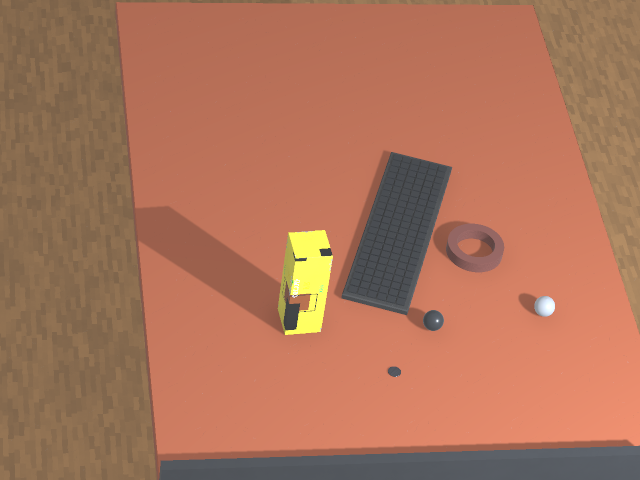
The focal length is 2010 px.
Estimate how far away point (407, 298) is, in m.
3.839
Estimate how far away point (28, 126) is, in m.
5.104
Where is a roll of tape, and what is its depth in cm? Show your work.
Position in the image: (470, 260)
Edges: (446, 248), (503, 248)
Size in pixels = 503 - 446 = 57 px
True size ~ 11.4 cm
Distance from the camera = focal length * true size / size in pixels = 2010 * 11.4 / 57 = 402.0 cm
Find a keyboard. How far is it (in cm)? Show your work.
Position in the image: (397, 234)
Edges: (366, 223), (428, 242)
Size in pixels = sqrt((428 - 366)**2 + (242 - 223)**2) = 65 px
True size ~ 12.9 cm
Distance from the camera = focal length * true size / size in pixels = 2010 * 12.9 / 65 = 398.9 cm
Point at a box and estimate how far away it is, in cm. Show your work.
Position in the image: (304, 282)
Edges: (282, 279), (327, 285)
Size in pixels = sqrt((327 - 282)**2 + (285 - 279)**2) = 45 px
True size ~ 8.7 cm
Distance from the camera = focal length * true size / size in pixels = 2010 * 8.7 / 45 = 388.6 cm
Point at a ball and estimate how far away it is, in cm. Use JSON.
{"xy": [433, 320], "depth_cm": 377.6}
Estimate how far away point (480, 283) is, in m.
3.909
